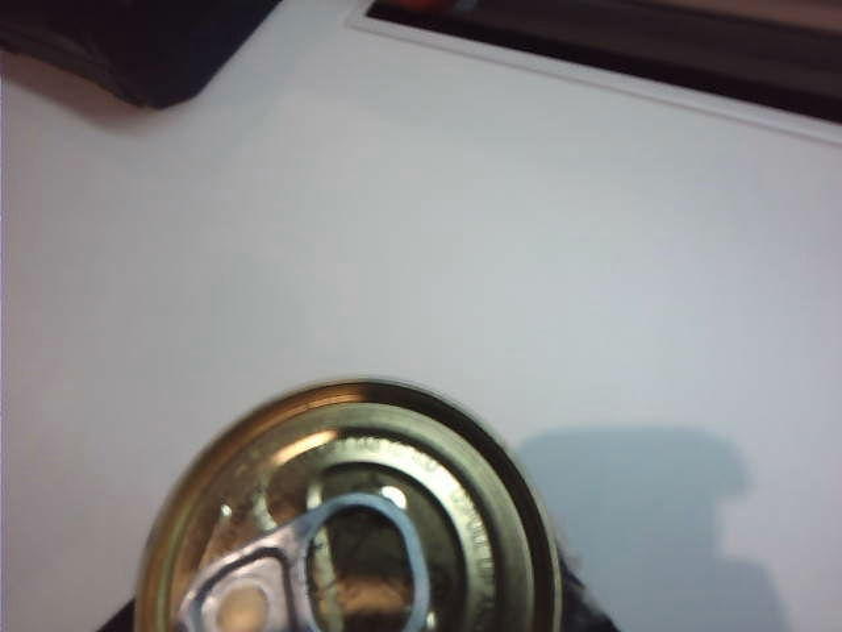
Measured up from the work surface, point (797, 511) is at 0mm.
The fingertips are 206mm off the work surface.
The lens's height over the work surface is 301mm.
